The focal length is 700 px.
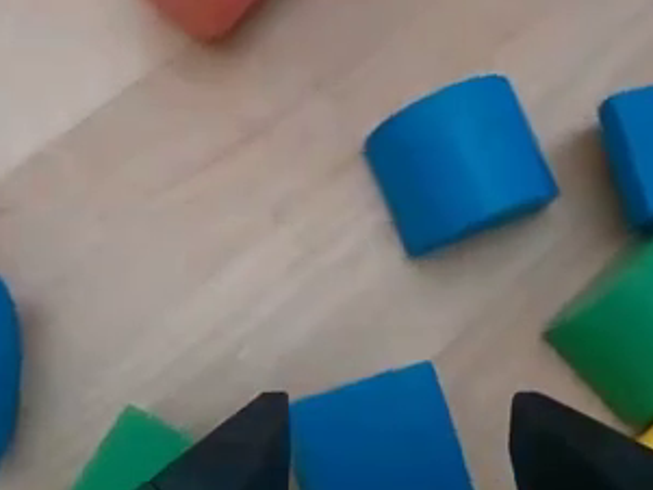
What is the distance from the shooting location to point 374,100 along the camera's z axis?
0.578 ft

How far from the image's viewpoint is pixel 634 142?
0.524 feet

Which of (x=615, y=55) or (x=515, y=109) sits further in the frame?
(x=615, y=55)

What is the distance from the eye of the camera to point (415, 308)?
16.6 cm

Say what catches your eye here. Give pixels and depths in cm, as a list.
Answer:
- blue cube (385, 460): 12.8 cm

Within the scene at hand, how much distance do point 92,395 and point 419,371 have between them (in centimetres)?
7.1

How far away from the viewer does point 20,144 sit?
0.527 ft

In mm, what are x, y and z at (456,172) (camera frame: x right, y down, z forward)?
(28, -15, 154)

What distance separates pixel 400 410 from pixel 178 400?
5.2cm

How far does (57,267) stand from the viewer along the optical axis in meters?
0.156

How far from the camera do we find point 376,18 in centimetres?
18.1

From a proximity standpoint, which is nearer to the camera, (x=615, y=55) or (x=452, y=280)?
(x=452, y=280)

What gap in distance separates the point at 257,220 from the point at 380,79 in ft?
0.156

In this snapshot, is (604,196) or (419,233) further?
(604,196)

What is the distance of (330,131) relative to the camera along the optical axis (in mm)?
173

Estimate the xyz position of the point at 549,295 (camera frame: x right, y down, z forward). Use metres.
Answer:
(0.055, 0.013, 0.172)

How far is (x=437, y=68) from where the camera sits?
0.181 metres

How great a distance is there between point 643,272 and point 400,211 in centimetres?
5.5
